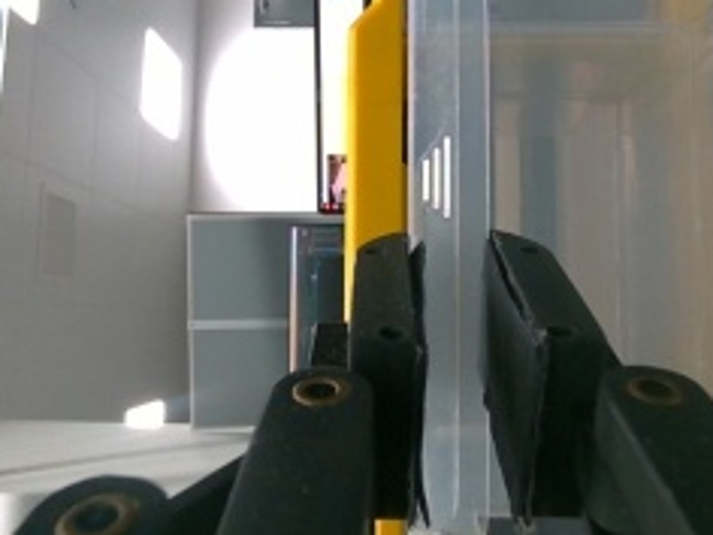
What depth would a depth sensor at the camera report for the spot at <43, 240> in m? -> Its depth is about 2.77 m.
What depth would a depth sensor at the camera report for the spot at <270, 104> in m? -> Its depth is about 3.84 m.
What depth would a depth sensor at the camera report for the spot at <67, 185> in m? -> Its depth is about 2.94 m.
What depth would a depth sensor at the camera report for the spot at <672, 430> in m? -> Its depth is about 0.06 m.
What depth would a depth sensor at the camera report for the spot at <58, 194> in m? -> Its depth is about 2.88 m.
What depth would a depth sensor at the camera report for the spot at <149, 255> in m? -> Its depth is about 3.47 m.
